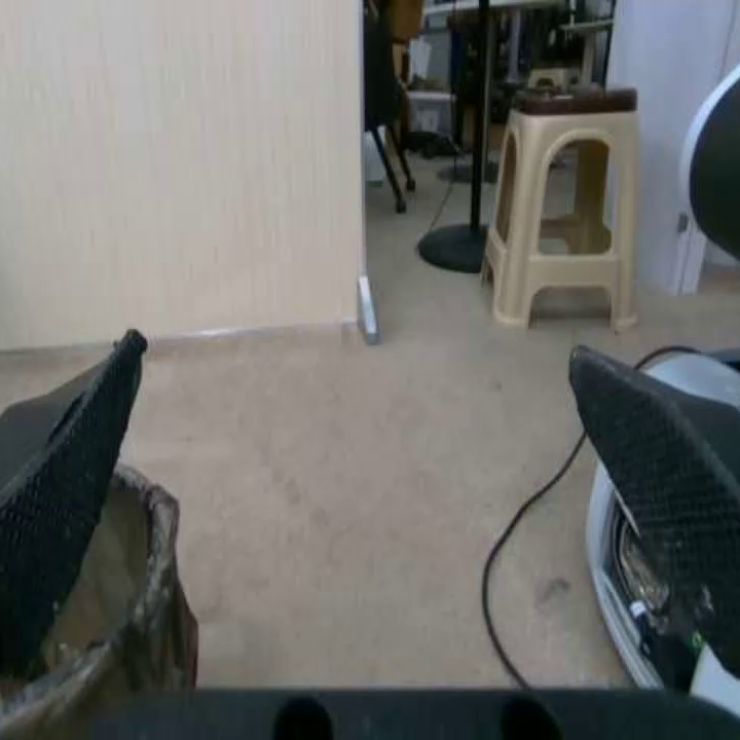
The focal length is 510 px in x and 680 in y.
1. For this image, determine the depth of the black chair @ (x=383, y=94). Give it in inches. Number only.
91.9
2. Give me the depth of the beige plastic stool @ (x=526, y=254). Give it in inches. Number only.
53.4
